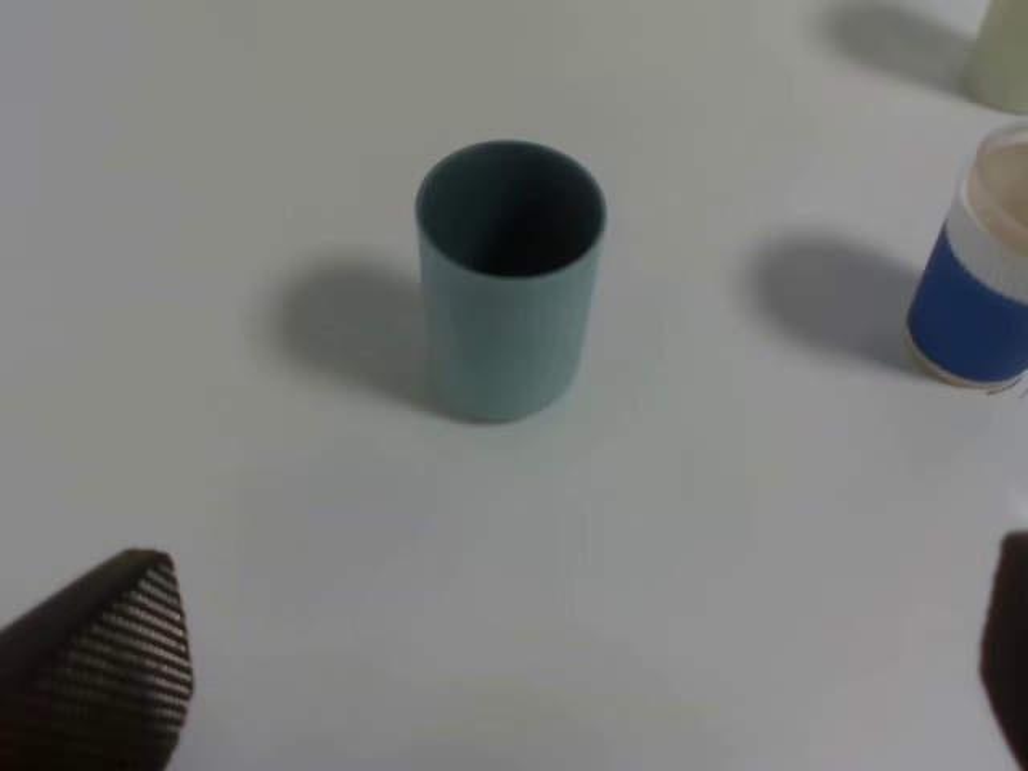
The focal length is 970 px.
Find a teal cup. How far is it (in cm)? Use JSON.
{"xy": [511, 216], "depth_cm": 37.8}
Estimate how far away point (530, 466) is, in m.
0.381
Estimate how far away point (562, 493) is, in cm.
37.3
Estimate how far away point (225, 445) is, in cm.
38.2
